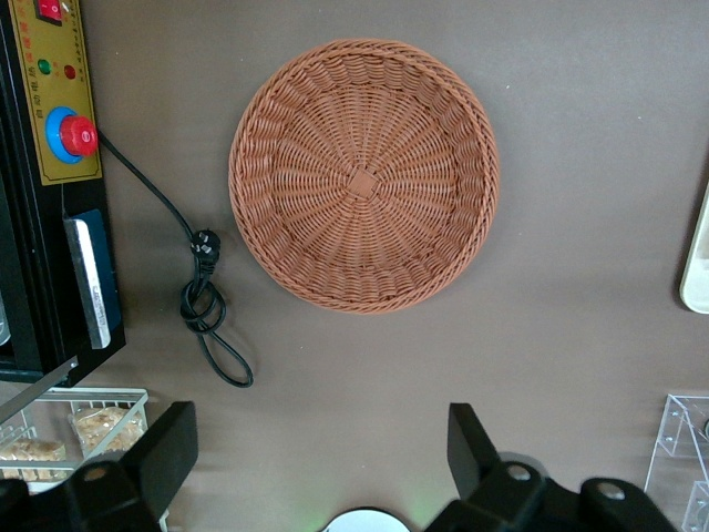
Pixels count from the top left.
> Which is nearer to us in this shot, the spot at pixel (68,256) or the spot at pixel (429,323)?
The spot at pixel (68,256)
> How far away from the viewer does the spot at pixel (458,126) sit?
0.457 metres
> distance camera the spot at pixel (563,470)
0.615 metres
